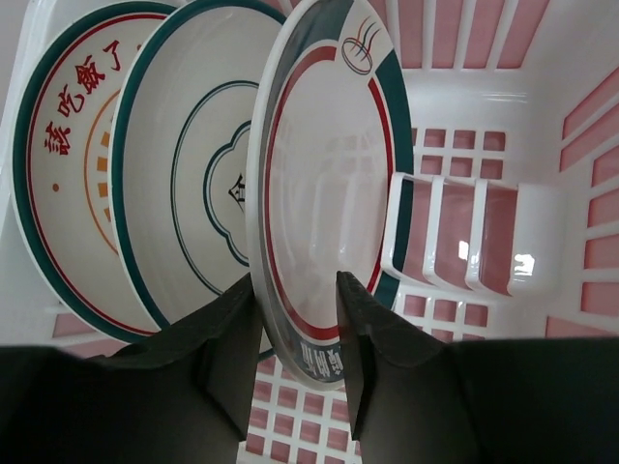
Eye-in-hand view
Farther one, the spot at (197, 265) or the spot at (553, 84)?
[A] the spot at (553, 84)
[B] the spot at (197, 265)
A
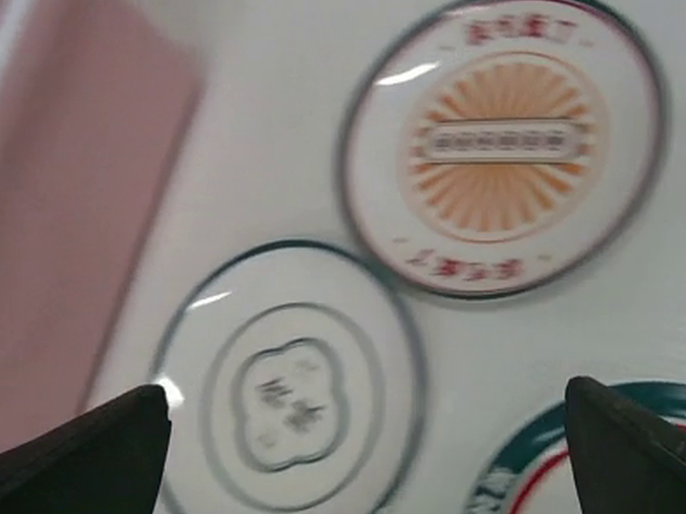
Farther one, the spot at (629, 419) or the spot at (413, 364)?
[A] the spot at (629, 419)
[B] the spot at (413, 364)
B
